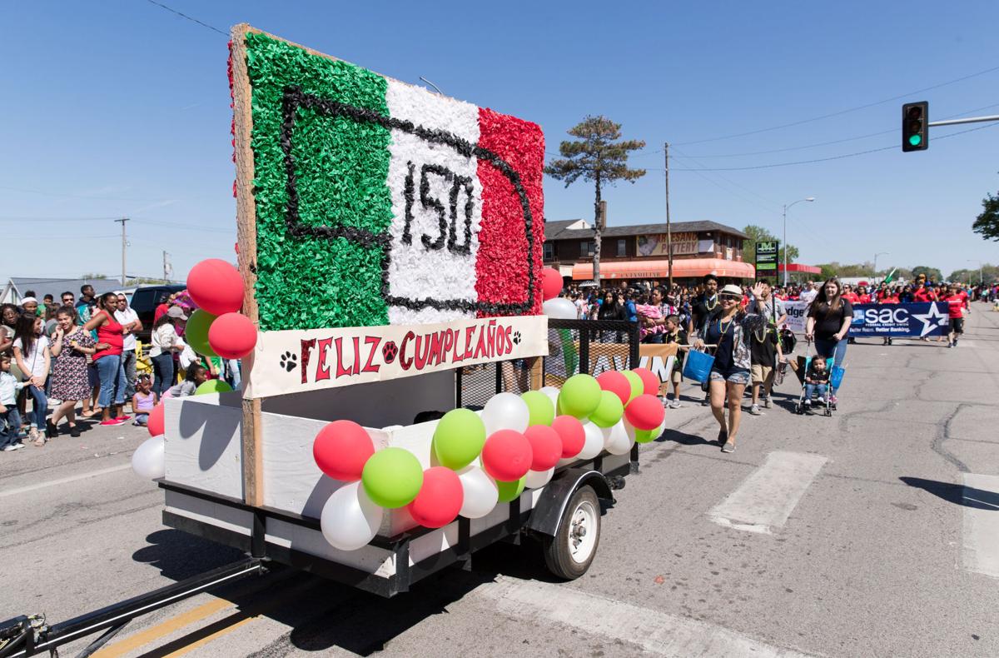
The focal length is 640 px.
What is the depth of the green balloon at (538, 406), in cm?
379.3
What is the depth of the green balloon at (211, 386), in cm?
424.2
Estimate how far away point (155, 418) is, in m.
3.953
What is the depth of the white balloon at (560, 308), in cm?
659.8
